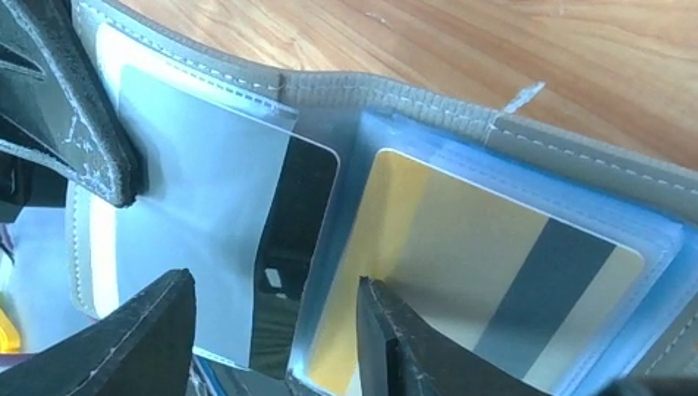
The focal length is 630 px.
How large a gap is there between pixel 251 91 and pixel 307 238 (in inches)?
1.38

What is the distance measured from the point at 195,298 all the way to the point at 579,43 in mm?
133

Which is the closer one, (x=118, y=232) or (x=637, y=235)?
(x=637, y=235)

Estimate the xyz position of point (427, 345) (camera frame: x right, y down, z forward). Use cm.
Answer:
(1.2, 2.3, 9.8)

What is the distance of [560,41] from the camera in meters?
0.196

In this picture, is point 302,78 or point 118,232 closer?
point 302,78

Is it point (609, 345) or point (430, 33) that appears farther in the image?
point (430, 33)

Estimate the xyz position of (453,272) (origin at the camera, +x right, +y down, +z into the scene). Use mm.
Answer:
(21, 15, 132)

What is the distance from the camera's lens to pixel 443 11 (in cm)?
23.3

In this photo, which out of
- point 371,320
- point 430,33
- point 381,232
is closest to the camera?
point 371,320

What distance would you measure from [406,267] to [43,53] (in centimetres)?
9.6

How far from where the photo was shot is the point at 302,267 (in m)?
0.144

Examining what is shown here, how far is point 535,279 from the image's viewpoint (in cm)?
12.6

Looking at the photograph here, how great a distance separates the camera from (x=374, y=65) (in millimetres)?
260

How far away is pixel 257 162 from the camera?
0.132 metres

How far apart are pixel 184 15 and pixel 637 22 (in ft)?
0.981

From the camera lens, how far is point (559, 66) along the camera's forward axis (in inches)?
7.74

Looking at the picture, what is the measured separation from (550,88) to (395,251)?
0.093 meters

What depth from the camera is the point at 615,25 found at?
18.4cm

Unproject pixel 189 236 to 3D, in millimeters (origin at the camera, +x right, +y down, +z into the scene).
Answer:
(-38, 9, 149)

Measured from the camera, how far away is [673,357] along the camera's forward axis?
0.415 feet

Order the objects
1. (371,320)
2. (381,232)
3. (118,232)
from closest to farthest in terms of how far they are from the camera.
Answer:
(371,320) → (381,232) → (118,232)

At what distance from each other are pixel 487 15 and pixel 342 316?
123 millimetres
